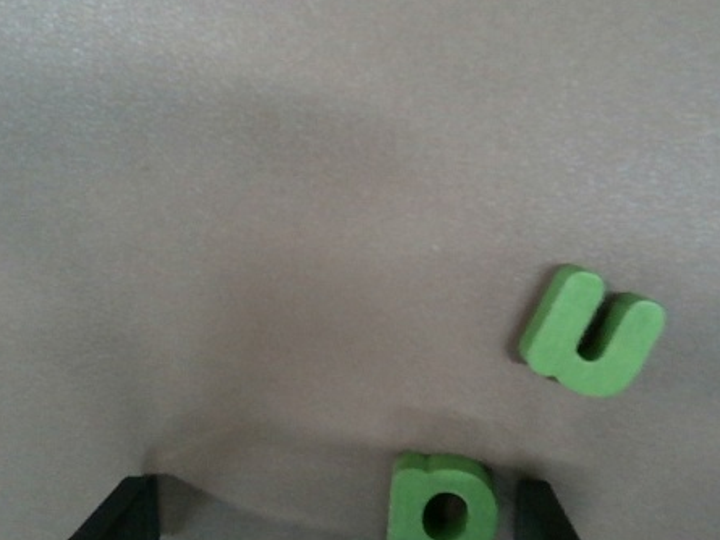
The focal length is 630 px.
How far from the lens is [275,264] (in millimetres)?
138

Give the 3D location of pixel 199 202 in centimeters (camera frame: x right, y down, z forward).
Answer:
(-3.5, -1.4, 13.7)

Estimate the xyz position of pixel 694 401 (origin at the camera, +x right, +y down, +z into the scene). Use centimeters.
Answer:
(7.5, 3.0, 13.8)

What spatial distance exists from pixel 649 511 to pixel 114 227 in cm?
13.8

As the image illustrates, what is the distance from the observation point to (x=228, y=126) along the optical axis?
0.439ft

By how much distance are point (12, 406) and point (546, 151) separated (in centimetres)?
13.4

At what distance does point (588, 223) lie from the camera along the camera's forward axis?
13.3 centimetres

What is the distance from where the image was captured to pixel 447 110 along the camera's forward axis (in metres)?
0.131

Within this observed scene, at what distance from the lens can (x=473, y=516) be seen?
0.447ft

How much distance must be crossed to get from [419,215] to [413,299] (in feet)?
0.061

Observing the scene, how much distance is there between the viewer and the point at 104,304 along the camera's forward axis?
0.464 ft

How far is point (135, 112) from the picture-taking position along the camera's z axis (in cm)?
13.4

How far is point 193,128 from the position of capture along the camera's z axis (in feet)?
0.440

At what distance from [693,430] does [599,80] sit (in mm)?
81

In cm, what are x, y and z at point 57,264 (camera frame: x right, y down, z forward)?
(-6.7, -0.1, 14.1)

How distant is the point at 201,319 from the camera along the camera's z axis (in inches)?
5.54

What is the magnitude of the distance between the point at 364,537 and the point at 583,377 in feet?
0.209

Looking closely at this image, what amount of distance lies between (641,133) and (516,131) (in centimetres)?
2.6
